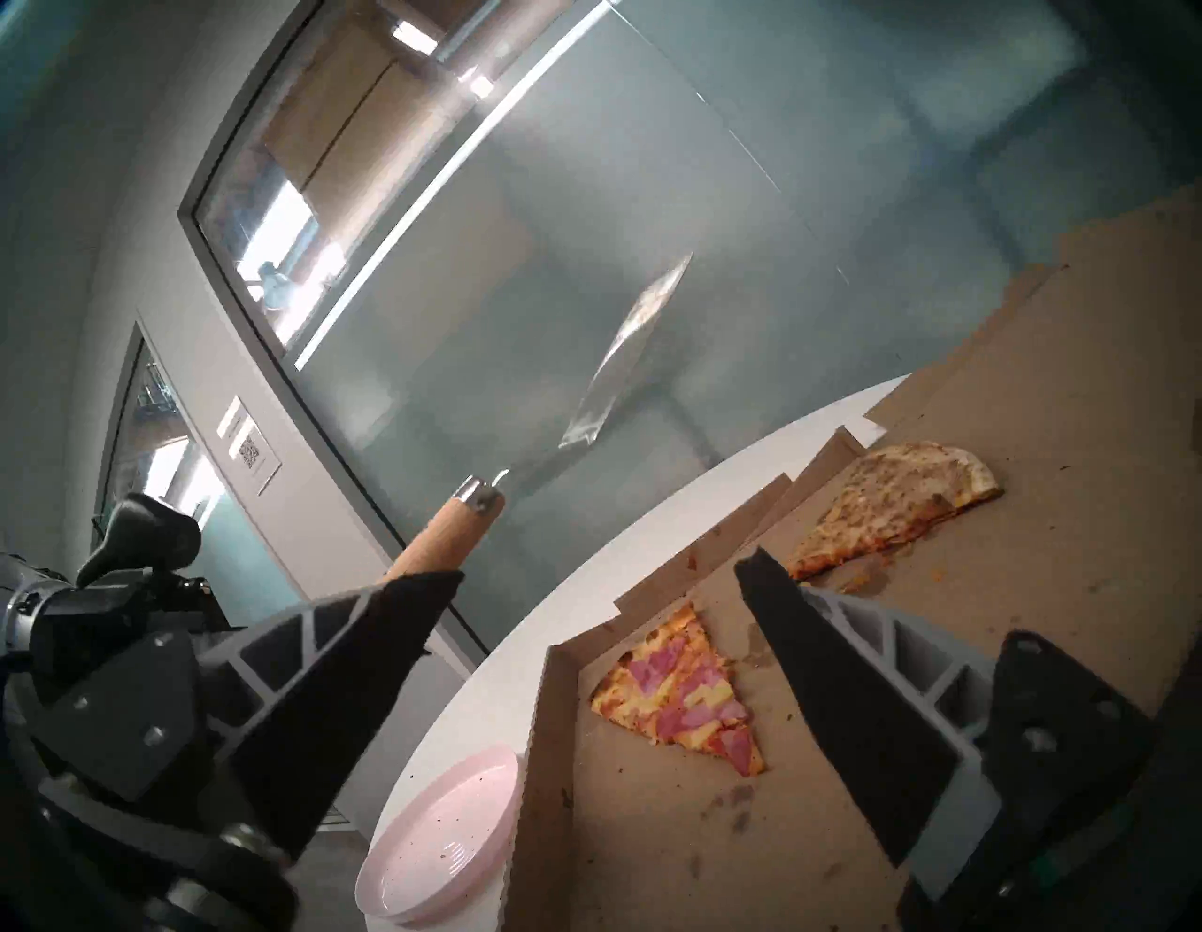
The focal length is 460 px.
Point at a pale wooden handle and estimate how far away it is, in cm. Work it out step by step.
Pixel: (457, 529)
Edges: (426, 525), (465, 559)
Size in the image = √((465 - 426)² + (559 - 525)²) = 52 px
Real size ≈ 2.1 cm
Distance = focal length · real size / size in the image = 460 · 2.1 / 52 = 18.6 cm
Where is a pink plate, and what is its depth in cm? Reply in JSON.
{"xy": [448, 836], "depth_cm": 34.8}
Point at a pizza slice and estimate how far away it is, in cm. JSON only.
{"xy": [669, 690], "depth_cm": 34.0}
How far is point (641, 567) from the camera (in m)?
0.699
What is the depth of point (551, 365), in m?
1.102
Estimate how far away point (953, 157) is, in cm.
71.2
